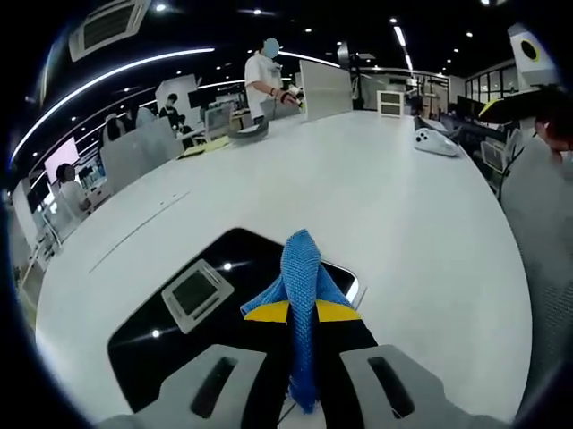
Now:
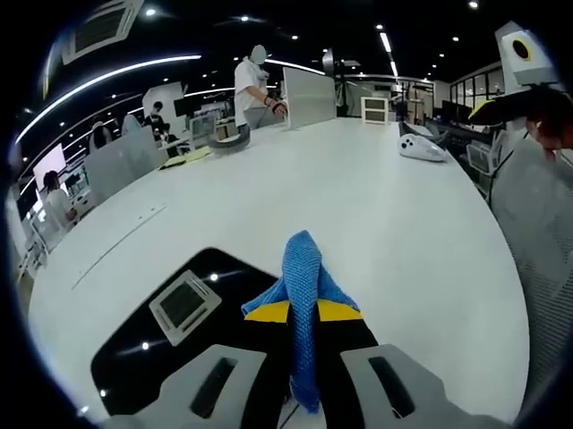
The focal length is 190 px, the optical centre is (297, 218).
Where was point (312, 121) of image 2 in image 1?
[329, 114]
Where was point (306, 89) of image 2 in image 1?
[322, 82]
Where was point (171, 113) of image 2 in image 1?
[185, 104]
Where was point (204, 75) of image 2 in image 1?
[218, 67]
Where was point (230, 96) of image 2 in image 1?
[243, 88]
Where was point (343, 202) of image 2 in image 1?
[361, 189]
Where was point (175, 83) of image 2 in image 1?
[188, 76]
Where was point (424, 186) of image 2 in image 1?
[437, 178]
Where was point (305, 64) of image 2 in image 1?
[320, 57]
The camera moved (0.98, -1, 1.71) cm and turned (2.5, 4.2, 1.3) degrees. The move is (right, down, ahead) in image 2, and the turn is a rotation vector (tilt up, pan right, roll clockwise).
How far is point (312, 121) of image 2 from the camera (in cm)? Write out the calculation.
Match in image 1: (329, 114)
Lens distortion: too large to triangulate
Depth by eye ≈ 112.3 cm
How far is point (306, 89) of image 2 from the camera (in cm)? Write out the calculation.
Match in image 1: (322, 82)
Lens distortion: too large to triangulate
Depth by eye ≈ 96.1 cm
